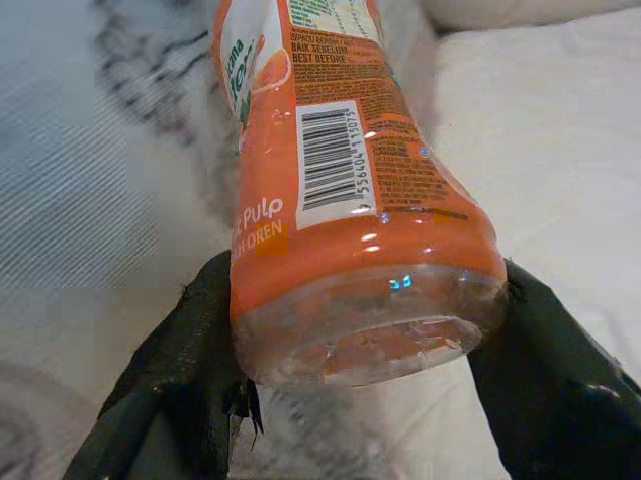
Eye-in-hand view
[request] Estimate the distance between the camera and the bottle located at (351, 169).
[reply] Roughly 7.0 centimeters
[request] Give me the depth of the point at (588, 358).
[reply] Roughly 6.2 centimeters
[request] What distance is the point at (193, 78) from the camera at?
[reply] Roughly 15.9 centimeters
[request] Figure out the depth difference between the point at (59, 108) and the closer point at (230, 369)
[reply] Roughly 3.6 centimeters
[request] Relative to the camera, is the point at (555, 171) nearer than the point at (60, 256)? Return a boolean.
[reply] False
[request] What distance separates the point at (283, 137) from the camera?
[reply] Roughly 7.9 centimeters
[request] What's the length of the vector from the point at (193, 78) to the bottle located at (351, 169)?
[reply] Roughly 11.6 centimeters
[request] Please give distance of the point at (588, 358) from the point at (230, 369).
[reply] Roughly 5.8 centimeters
